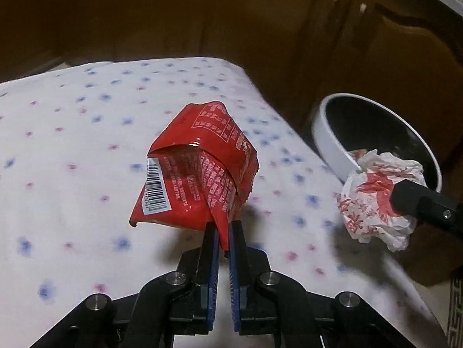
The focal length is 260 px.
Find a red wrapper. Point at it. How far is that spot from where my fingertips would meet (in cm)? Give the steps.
Where the fingertips would meet: at (222, 231), depth ~ 13.1 cm
Red wrapper: at (201, 163), depth ~ 12.4 cm
Forward = object depth - fingertip depth = 12.4 - 13.1 = -0.7 cm
Right of the fingertips ~ -1.0 cm
Down from the fingertips ~ -3.5 cm
Total distance = sqrt(forward**2 + right**2 + down**2) = sqrt((-0.7)**2 + (-1.0)**2 + (-3.5)**2) = 3.7 cm
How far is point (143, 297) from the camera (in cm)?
6.9
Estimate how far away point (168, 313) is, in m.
0.067
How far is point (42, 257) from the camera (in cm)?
14.6
